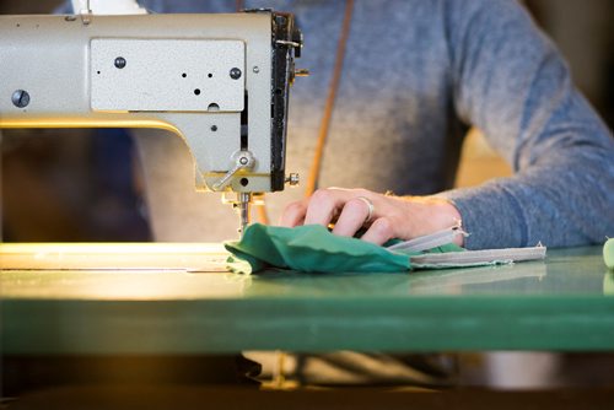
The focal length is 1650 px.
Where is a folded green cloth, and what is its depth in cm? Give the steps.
Pixel: (357, 253)
Opposite edges: (225, 246), (544, 255)
Apparent span = sqrt((544 - 225)^2 + (255 - 246)^2) = 319 px
Actual span: about 25.0 cm
Distance = focal length * actual span / apparent span = 1650 * 25.0 / 319 = 129.3 cm
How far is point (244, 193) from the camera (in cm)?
143.1
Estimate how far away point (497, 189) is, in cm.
157.6
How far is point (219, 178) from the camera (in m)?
1.42
